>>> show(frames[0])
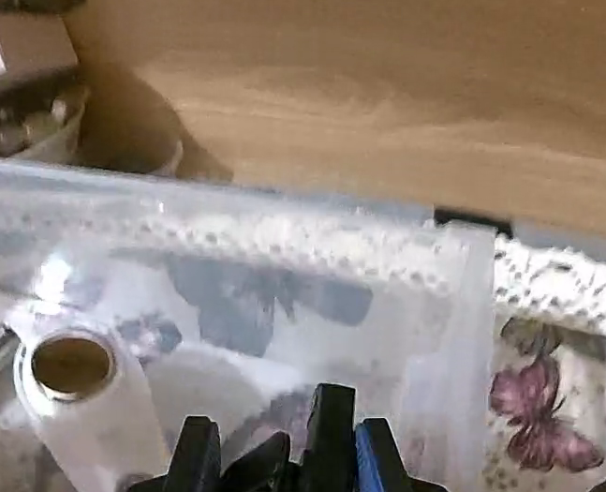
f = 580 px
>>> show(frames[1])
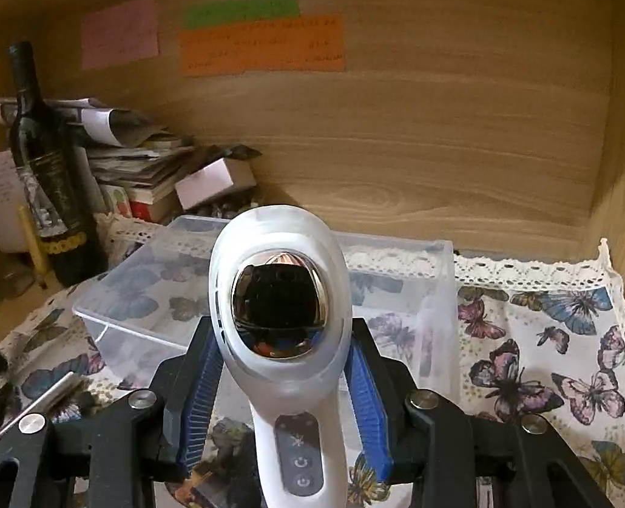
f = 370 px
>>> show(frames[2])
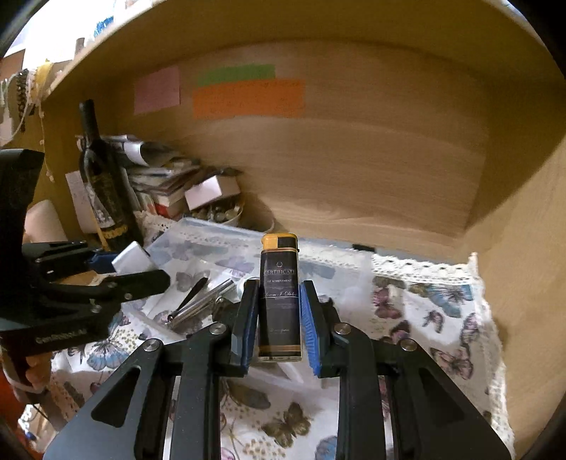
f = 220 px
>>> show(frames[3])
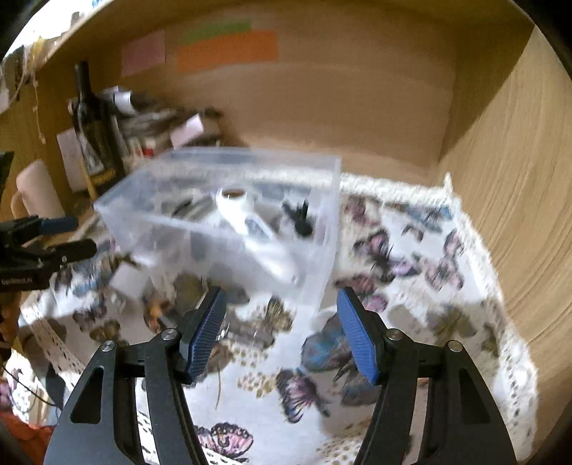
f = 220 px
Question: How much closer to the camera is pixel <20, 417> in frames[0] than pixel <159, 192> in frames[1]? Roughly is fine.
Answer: 0.20m

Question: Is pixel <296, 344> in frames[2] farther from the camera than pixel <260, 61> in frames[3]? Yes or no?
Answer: No

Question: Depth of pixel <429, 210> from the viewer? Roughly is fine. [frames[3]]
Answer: 0.29m

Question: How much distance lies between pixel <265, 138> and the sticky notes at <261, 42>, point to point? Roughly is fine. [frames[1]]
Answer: 0.12m

